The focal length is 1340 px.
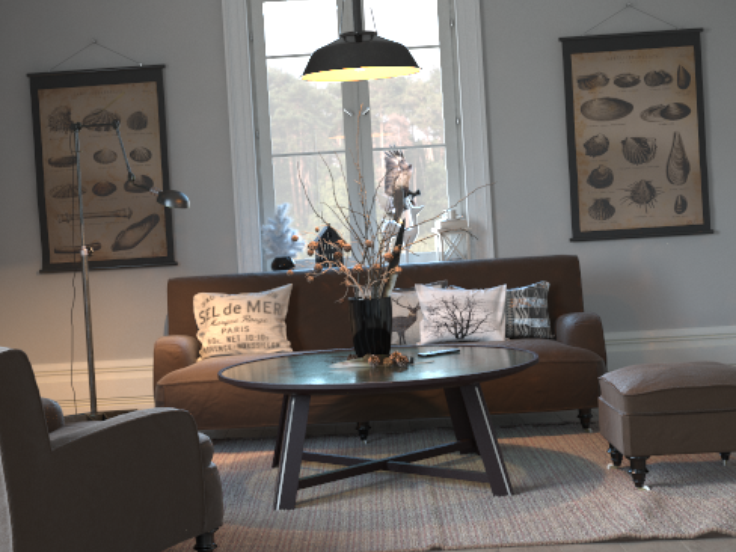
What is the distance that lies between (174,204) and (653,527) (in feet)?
8.68

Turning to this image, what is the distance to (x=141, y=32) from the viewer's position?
24.5ft

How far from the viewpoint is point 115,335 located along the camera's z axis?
7.56 m

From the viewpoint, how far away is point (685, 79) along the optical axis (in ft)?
24.5

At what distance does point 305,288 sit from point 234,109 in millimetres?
1218

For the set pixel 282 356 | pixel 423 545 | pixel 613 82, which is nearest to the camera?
pixel 423 545

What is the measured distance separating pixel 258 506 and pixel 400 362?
79 cm

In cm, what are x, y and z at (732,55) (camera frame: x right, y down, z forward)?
(201, -122, 750)

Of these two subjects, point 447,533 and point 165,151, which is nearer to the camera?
point 447,533

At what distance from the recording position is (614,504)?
483 cm

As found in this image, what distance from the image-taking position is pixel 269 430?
698cm

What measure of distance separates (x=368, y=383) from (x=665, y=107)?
3.39 meters

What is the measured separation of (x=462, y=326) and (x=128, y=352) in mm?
2069

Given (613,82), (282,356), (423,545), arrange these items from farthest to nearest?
1. (613,82)
2. (282,356)
3. (423,545)

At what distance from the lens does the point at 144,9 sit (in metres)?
7.47

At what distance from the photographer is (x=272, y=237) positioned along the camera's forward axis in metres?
7.48

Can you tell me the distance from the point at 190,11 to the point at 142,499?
420 cm

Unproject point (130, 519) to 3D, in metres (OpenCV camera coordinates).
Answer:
(-0.69, 0.70, 3.85)

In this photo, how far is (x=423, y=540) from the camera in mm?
4435

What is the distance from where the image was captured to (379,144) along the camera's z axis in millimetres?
7561

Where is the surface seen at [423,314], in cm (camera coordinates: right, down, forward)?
(27, 19, 669)

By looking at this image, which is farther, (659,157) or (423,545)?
(659,157)

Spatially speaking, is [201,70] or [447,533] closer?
[447,533]
